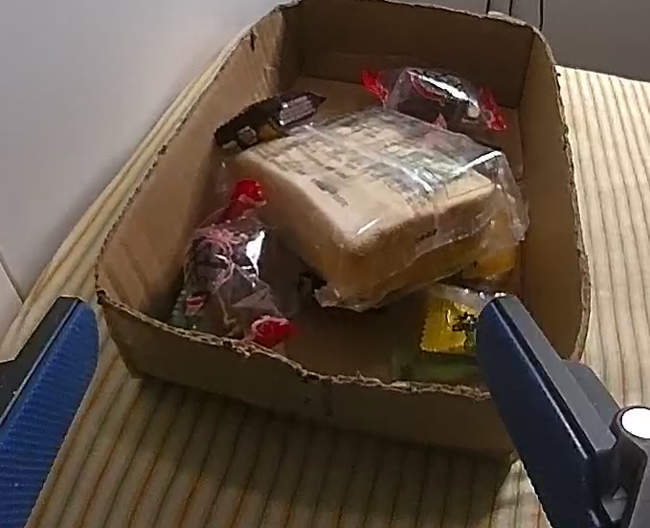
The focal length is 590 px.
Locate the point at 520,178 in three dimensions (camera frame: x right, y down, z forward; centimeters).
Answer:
(11.1, -4.5, 31.9)

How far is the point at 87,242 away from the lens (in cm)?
28.9

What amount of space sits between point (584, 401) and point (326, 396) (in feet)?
0.371

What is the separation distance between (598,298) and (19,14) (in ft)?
0.999

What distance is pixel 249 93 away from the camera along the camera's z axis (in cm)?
31.9

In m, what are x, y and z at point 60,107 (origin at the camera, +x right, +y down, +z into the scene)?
(-0.134, -0.076, 0.270)

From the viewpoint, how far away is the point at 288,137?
0.274m

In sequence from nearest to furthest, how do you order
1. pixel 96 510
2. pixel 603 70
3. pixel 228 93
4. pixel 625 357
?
pixel 96 510, pixel 625 357, pixel 228 93, pixel 603 70

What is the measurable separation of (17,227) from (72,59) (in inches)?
3.56

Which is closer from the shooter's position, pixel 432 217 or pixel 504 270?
pixel 432 217

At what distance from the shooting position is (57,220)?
0.290 metres

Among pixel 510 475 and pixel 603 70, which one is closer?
pixel 510 475

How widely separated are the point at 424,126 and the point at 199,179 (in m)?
0.110

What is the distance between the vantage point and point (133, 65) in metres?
0.329

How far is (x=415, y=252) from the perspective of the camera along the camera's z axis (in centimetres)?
21.3

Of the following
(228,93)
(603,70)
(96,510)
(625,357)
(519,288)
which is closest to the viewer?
(96,510)

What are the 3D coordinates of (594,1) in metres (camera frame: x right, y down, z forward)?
(0.350, -0.315, 0.637)

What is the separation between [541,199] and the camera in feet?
0.893

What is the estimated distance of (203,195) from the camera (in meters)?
0.277

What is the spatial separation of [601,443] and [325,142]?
207mm

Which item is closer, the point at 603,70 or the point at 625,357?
the point at 625,357

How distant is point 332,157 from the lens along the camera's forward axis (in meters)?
0.248

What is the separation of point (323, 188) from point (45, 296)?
147 mm
